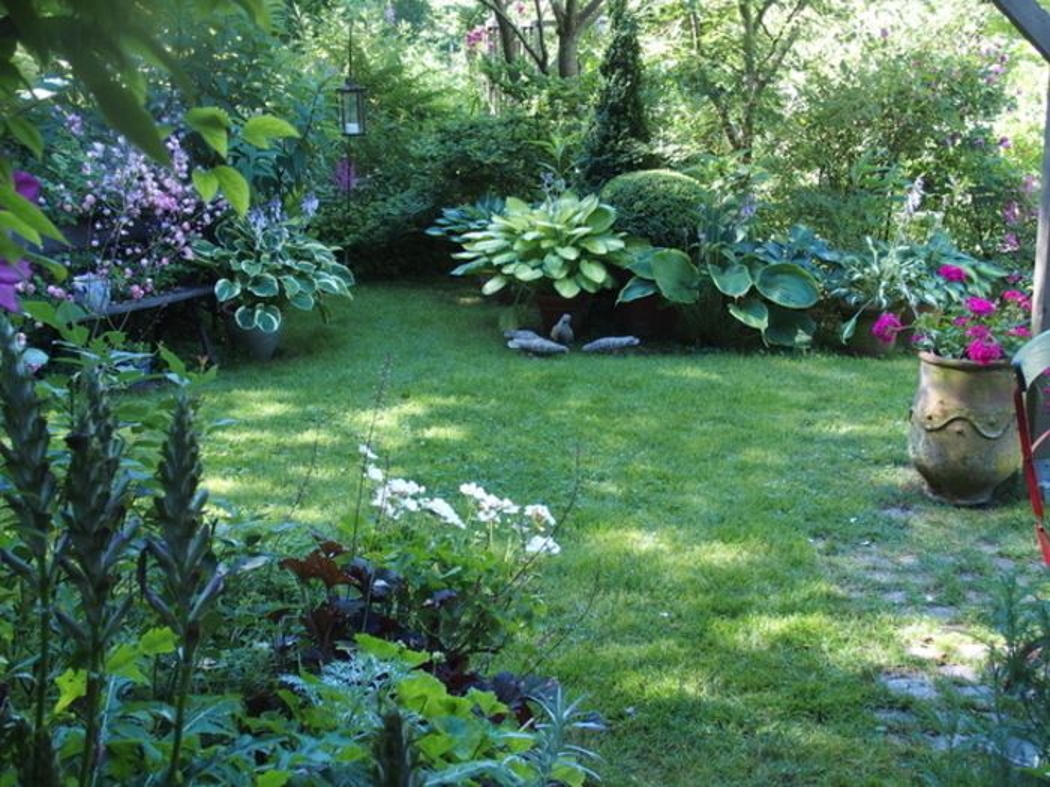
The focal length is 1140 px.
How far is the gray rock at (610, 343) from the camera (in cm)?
724.6
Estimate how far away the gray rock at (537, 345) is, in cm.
709.8
